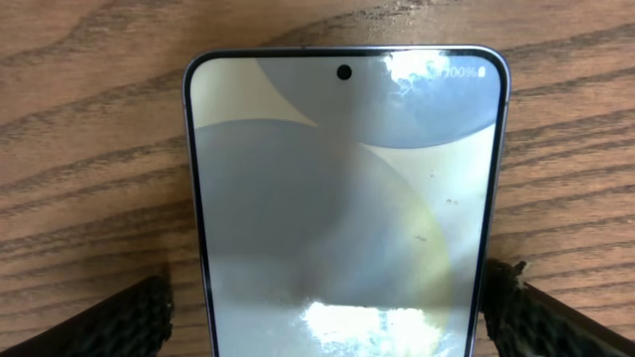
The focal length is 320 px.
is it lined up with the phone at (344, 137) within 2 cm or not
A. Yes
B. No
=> B
